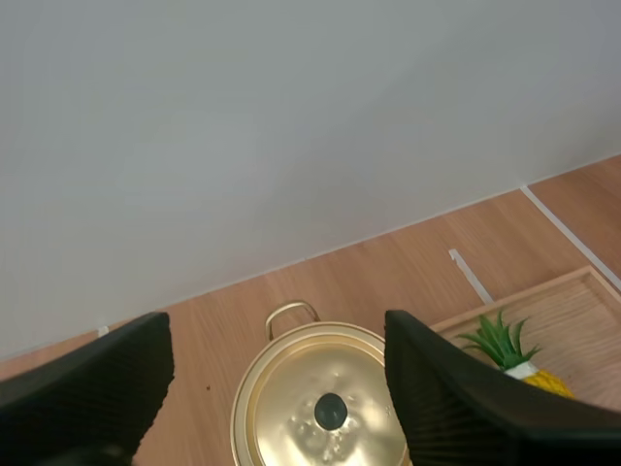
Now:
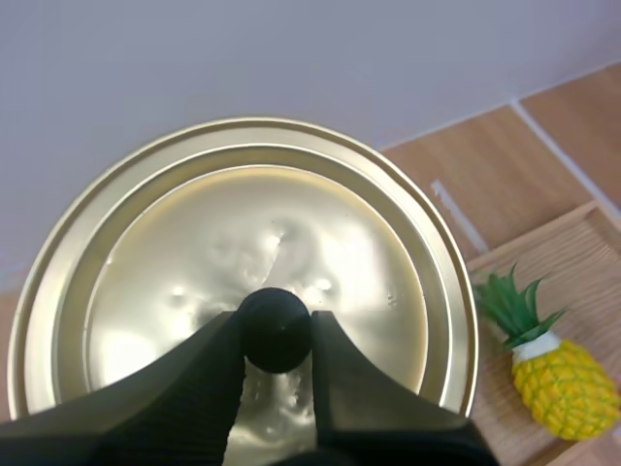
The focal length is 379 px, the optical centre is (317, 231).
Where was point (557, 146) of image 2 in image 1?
[561, 222]
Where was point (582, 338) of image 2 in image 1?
[573, 378]
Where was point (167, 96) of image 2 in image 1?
[262, 192]
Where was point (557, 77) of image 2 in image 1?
[561, 167]
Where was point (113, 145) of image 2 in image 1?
[228, 219]
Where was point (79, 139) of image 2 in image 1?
[212, 216]
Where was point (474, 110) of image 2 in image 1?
[487, 194]
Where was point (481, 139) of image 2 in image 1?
[494, 216]
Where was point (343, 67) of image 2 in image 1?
[371, 171]
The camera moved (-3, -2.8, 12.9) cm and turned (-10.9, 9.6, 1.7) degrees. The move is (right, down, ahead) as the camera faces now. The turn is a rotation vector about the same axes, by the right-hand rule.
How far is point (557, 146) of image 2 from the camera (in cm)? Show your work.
In image 1: (561, 222)
Lens distortion: small
Corrected for the turn = (561, 222) rotated by (10.9, -9.6, -1.7) degrees = (482, 147)
Shift in x = 482 − 557 = -75 px
Pixels from centre = 482 − 317 = 165 px
Depth = (focal length × move right − pixels from centre × move ahead) / shift = (379 × (-3) − 165 × 12.9) / (-75) = (-1137 − 2128.5) / (-75) = -3265.5 / (-75) = 43.5 cm
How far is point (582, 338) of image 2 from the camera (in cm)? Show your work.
In image 1: (573, 378)
Lens distortion: small
Corrected for the turn = (573, 378) rotated by (10.9, -9.6, -1.7) degrees = (482, 285)
Shift in x = 482 − 582 = -100 px
Pixels from centre = 482 − 317 = 165 px
Depth = (focal length × move right − pixels from centre × move ahead) / shift = (379 × (-3) − 165 × 12.9) / (-100) = (-1137 − 2128.5) / (-100) = -3265.5 / (-100) = 32.7 cm
